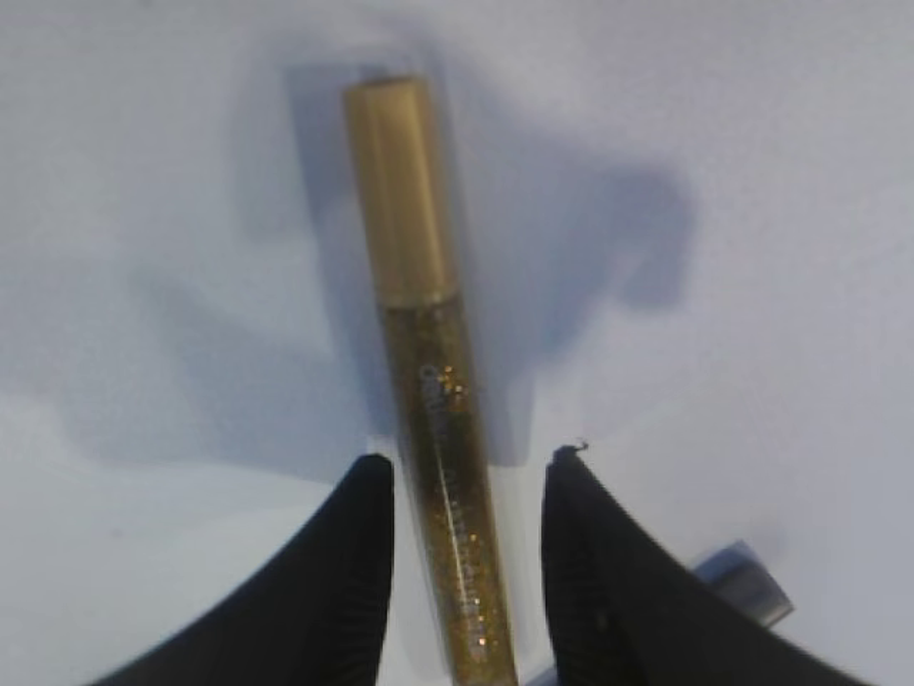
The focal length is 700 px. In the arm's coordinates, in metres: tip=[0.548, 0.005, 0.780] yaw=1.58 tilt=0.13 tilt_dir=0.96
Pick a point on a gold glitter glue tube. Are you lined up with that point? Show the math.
Gold glitter glue tube: at (427, 386)
Going straight down, the gripper lands at: (469, 496)
Gap right in the image ≈ -0.008 m
Gap up in the image ≈ 0.022 m
Image right, in the arm's axes = (cos(yaw), sin(yaw)) = (cos(1.58), sin(1.58)) = (-0.009, 1.000)
Image up, in the arm's axes = (-sin(yaw), cos(yaw)) = (-1.000, -0.009)
Move = gap right × image right + gap up × image up = -0.008 × (-0.009, 1.000) + 0.022 × (-1.000, -0.009) = (-0.022, -0.008) m
Goal = tip + move = (0.548, 0.005) + (-0.022, -0.008) = (0.526, -0.003) m
Length of the move = √((-0.022)² + (-0.008)²) = 0.023 m
Lined up (within 0.02 m)? 0.023 ≥ 0.02, so no
